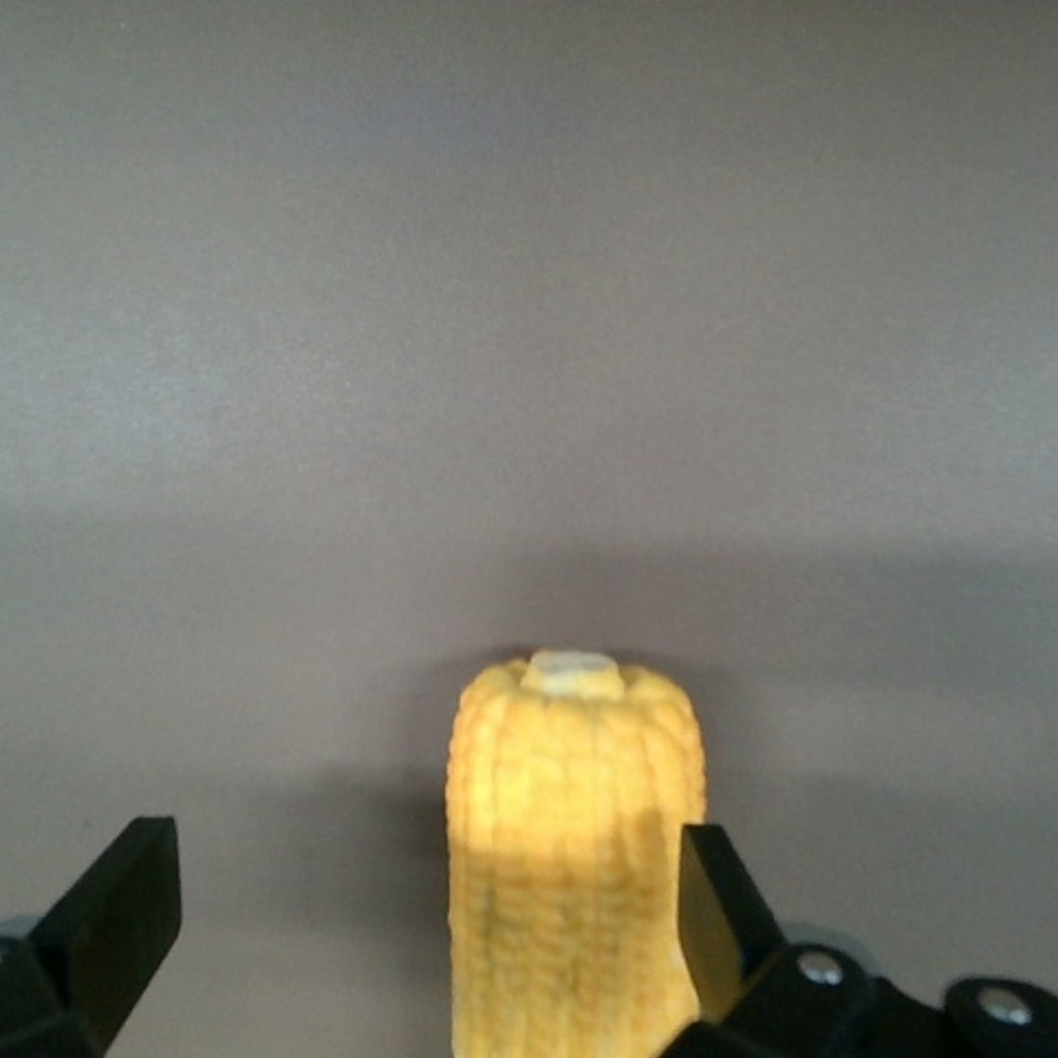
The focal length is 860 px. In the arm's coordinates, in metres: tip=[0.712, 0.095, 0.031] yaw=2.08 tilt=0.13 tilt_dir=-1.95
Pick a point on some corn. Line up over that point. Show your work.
Corn: at (576, 851)
Where the gripper would land: (437, 840)
Error right in the image ≈ 0.026 m
Error up in the image ≈ 0.001 m
Image right, in the arm's axes = (cos(yaw), sin(yaw)) = (cos(2.08), sin(2.08)) = (-0.487, 0.873)
Image up, in the arm's axes = (-sin(yaw), cos(yaw)) = (-0.873, -0.487)
Move = error right * image right + error up * image up = 0.026 * (-0.487, 0.873) + 0.001 * (-0.873, -0.487) = (-0.014, 0.022) m
Target = tip + move = (0.712, 0.095) + (-0.014, 0.022) = (0.698, 0.117) m
Distance to move = sqrt((-0.014)^2 + 0.022^2) = 0.026 m
Lined up before the move (within 0.02 m)? 0.026 >= 0.02, so no
